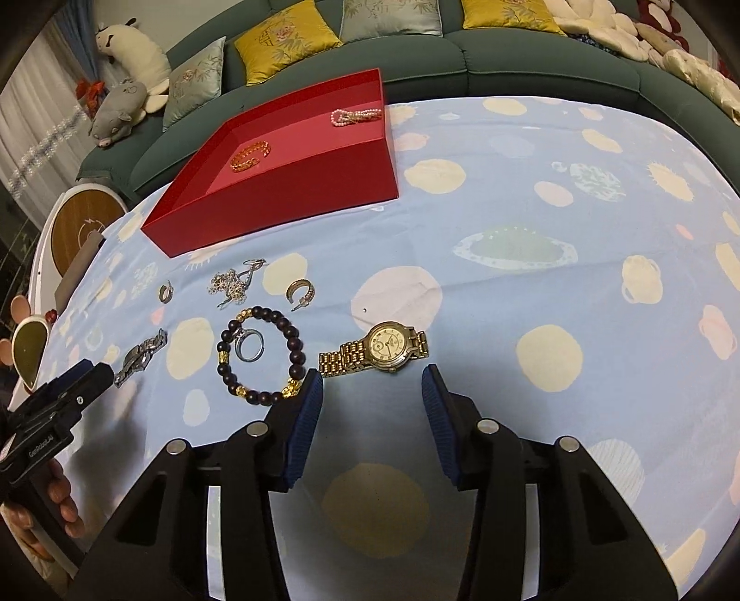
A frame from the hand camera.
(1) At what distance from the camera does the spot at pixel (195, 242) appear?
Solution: 225 mm
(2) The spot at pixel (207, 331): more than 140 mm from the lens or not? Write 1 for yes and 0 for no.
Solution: 1
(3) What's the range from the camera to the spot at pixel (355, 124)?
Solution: 287 mm
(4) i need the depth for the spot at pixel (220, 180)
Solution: 306 mm
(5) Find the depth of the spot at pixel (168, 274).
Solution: 231 mm
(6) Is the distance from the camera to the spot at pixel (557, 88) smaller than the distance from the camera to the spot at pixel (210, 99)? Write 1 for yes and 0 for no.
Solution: 1
